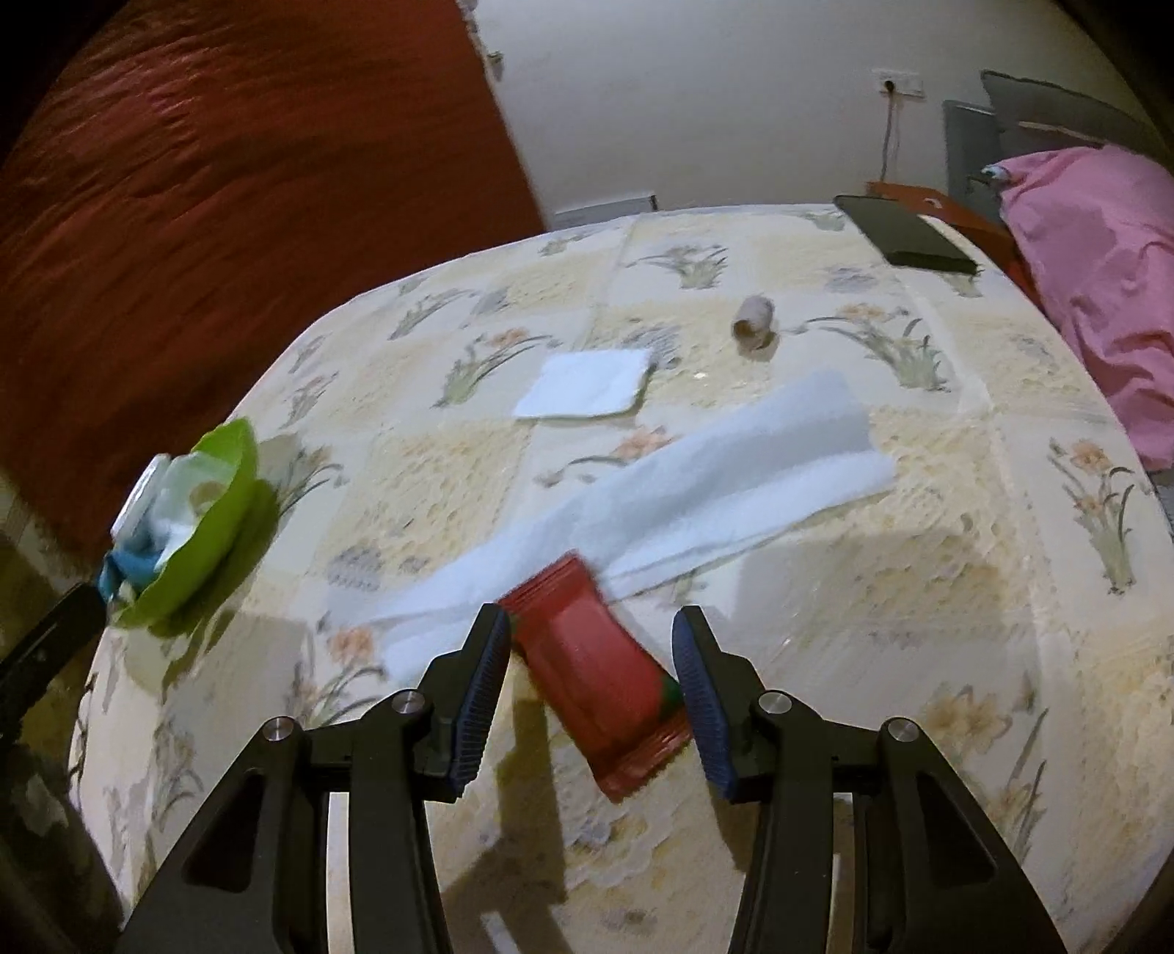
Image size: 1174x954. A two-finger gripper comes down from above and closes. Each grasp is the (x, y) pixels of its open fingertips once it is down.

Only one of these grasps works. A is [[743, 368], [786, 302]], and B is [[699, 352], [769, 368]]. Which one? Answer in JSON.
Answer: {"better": "A", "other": "misses"}

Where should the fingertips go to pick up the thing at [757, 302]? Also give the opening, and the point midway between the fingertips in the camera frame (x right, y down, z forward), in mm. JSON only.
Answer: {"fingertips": [[723, 323], [791, 339]], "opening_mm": 38, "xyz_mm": [82, -82, 201]}

